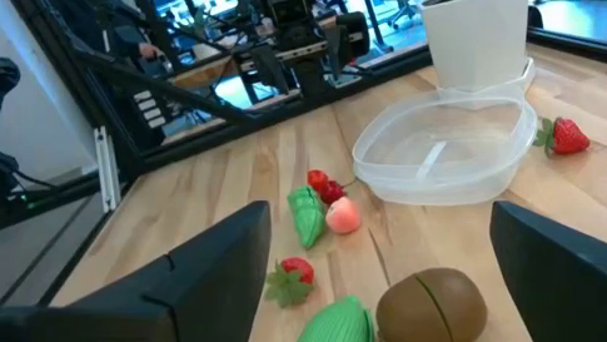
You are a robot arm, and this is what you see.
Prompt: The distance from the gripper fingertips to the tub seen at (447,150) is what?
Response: approximately 351 mm

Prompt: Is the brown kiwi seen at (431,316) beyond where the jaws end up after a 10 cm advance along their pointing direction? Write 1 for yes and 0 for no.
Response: 0

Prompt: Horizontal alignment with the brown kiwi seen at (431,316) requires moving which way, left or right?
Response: right

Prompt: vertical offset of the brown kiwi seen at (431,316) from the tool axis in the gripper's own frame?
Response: 104 mm down

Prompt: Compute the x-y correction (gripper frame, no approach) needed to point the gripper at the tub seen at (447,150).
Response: 92 mm right and 101 mm down

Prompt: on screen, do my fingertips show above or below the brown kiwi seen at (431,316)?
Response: above

